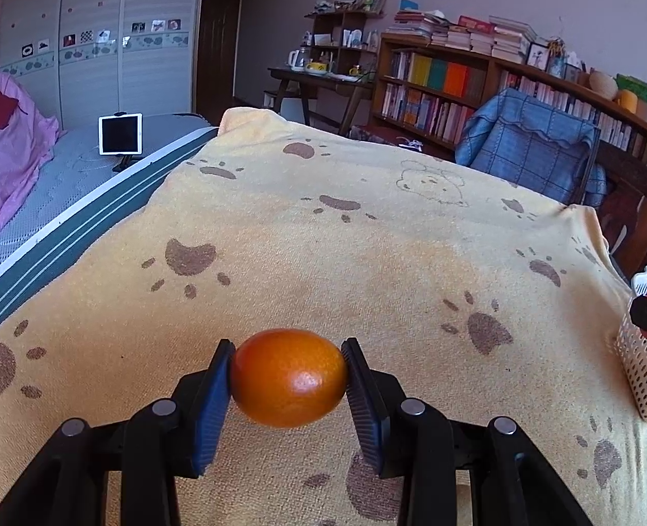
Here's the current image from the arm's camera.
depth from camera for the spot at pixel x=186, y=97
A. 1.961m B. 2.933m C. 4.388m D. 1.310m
B
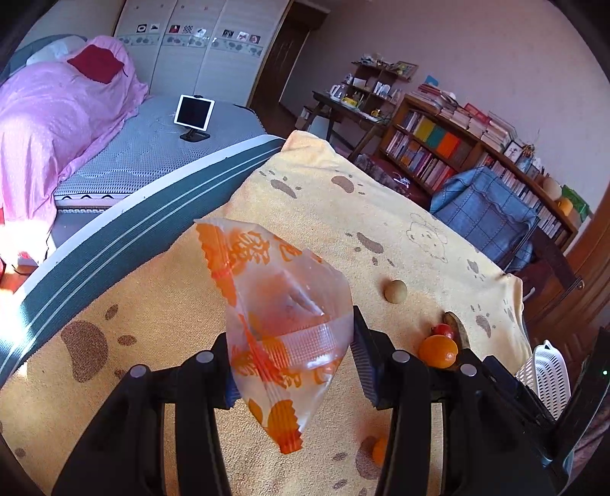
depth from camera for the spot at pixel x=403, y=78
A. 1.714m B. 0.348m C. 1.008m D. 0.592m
A
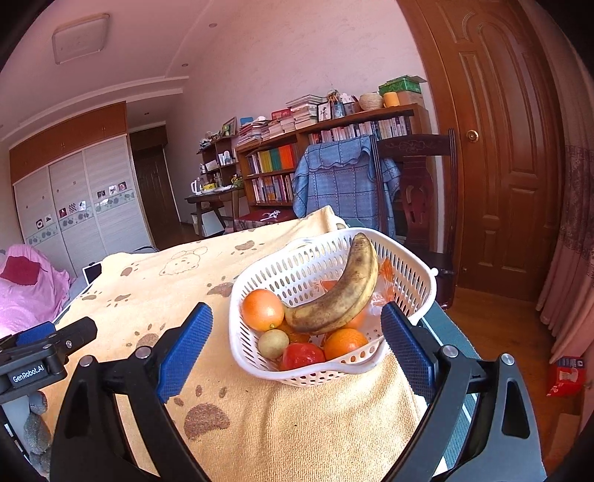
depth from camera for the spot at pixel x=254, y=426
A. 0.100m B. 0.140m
B
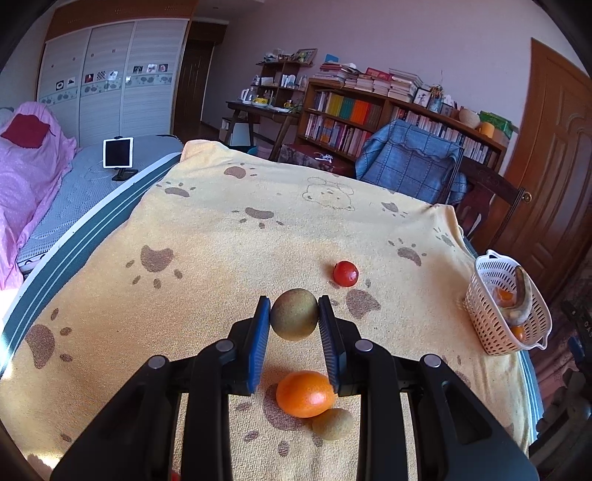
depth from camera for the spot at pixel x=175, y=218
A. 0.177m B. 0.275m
B
